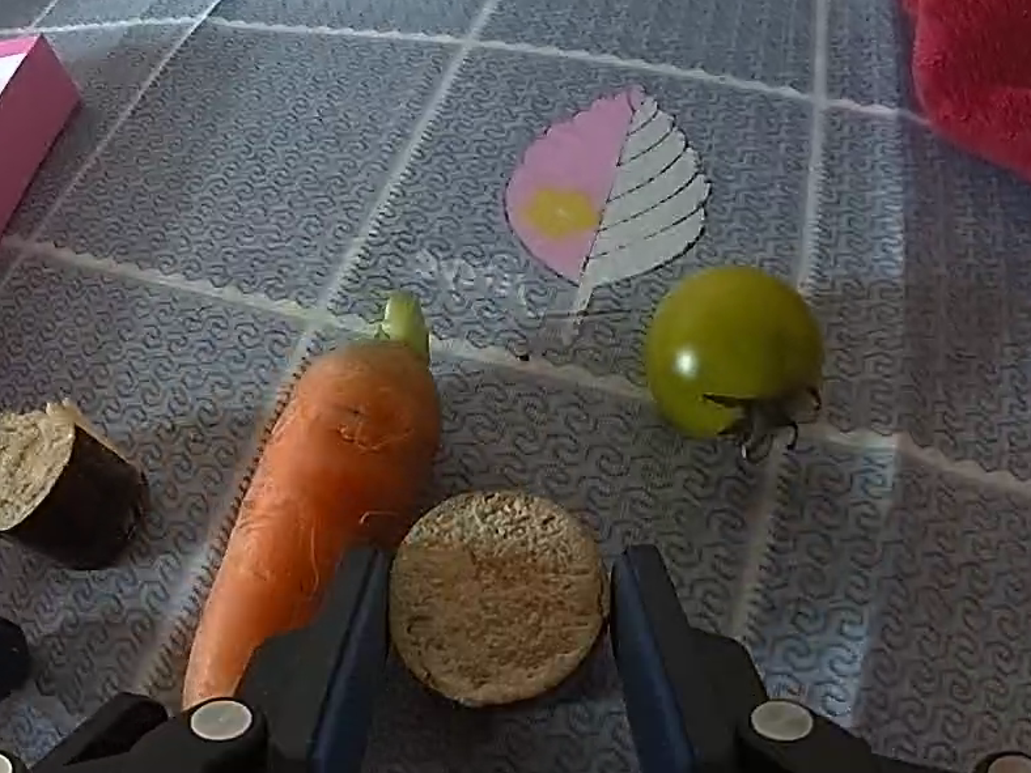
[request] Let's figure out how wide the green tomato @ <729, 340> is. I need it in centimeters.
[reply] About 3.2 centimetres
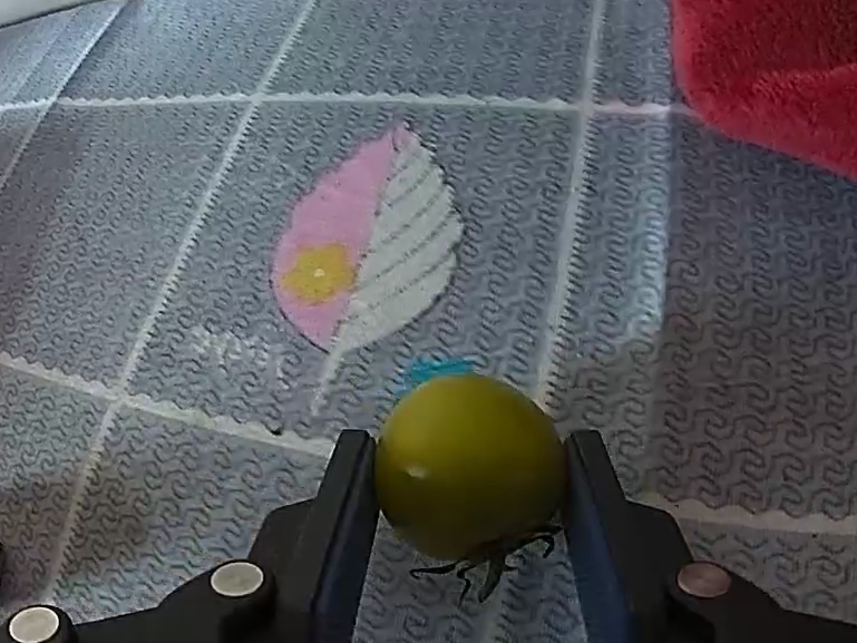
[request] Let's figure out how wide the green round fruit @ <467, 451> is. I need it in centimeters.
[reply] About 3.0 centimetres
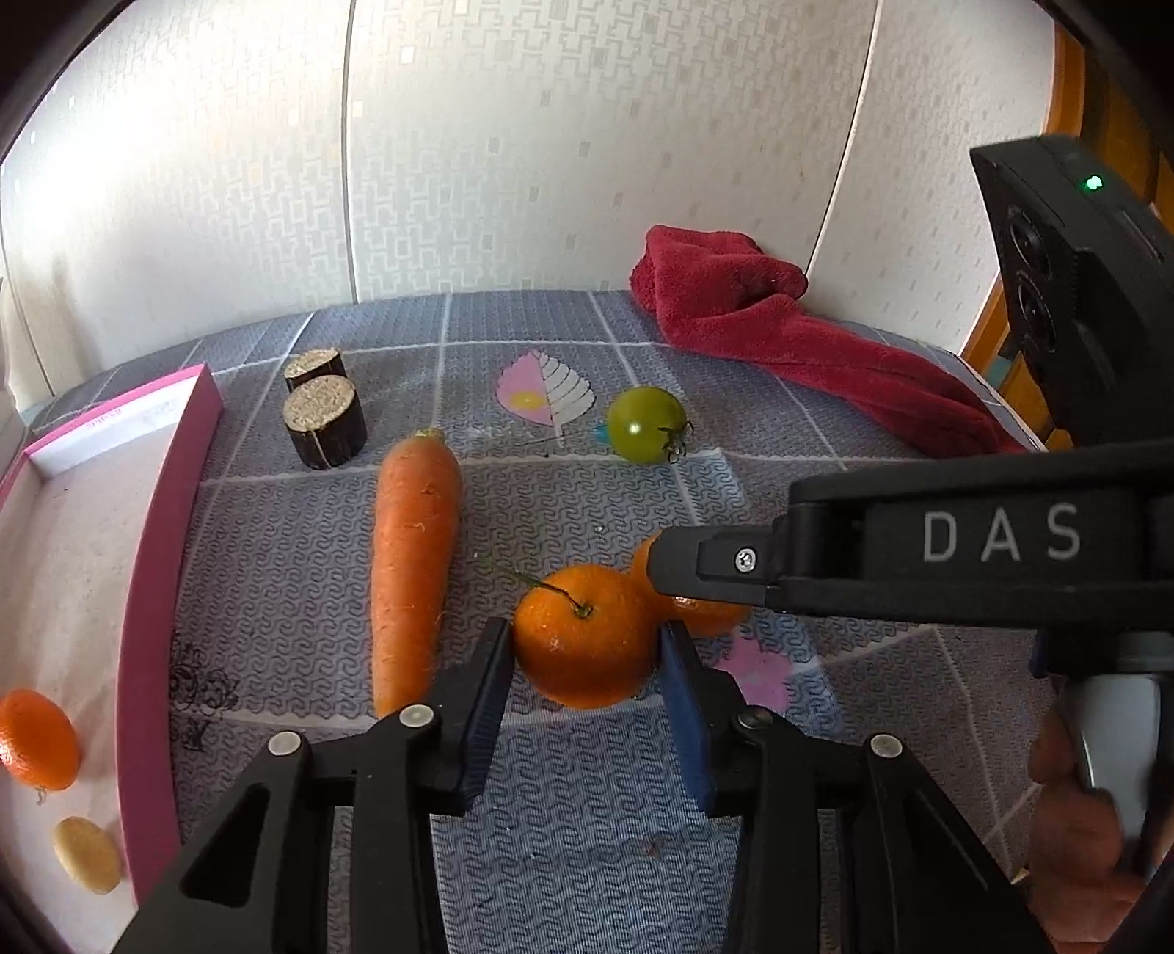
[request] Let's figure out how wide the tangerine @ <585, 627> is. I need it in centimeters.
[reply] About 3.6 centimetres
